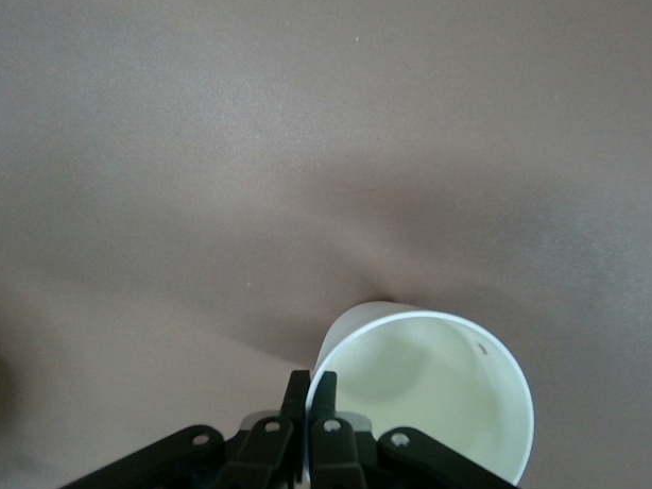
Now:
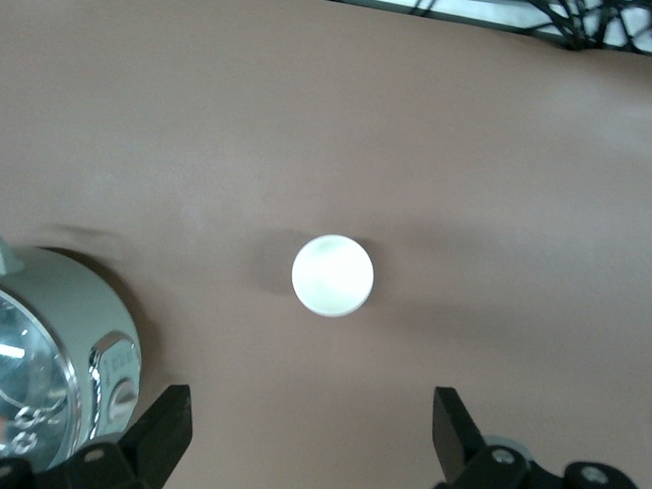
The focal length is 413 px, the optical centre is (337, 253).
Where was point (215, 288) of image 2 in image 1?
[127, 329]
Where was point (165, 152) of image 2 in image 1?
[60, 20]
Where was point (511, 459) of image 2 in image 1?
on the gripper
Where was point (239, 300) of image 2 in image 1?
[171, 362]
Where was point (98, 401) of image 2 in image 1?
out of view
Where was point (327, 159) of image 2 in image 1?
[415, 117]
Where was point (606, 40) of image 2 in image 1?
out of view
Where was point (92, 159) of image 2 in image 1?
out of view
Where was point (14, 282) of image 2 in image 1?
out of view
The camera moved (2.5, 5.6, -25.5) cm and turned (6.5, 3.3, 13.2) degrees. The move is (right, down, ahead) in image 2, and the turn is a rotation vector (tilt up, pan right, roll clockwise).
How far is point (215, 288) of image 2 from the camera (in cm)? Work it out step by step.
Match in image 1: (127, 329)
Lens distortion: small
Corrected for the turn = (127, 329) rotated by (-6.5, -3.3, -13.2) degrees = (119, 434)
Shift in y = 434 - 288 = 146 px
Pixels from centre = 434 - 253 = 181 px
Depth = (focal length × move down - pixels from centre × move ahead) / shift = (413 × 5.6 - 181 × (-25.5)) / 146 = (2312.8 - (-4615.5)) / 146 = 6928.3 / 146 = 47.5 cm
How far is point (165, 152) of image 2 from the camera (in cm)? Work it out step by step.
Match in image 1: (60, 20)
Lens distortion: small
Corrected for the turn = (60, 20) rotated by (-6.5, -3.3, -13.2) degrees = (-3, 139)
Shift in x = -3 - 165 = -168 px
Pixels from centre = -3 - 337 = -340 px
Depth = (focal length × move right - pixels from centre × move ahead) / shift = (413 × 2.5 - (-340) × (-25.5)) / (-168) = (1032.5 - 8670) / (-168) = -7637.5 / (-168) = 45.5 cm
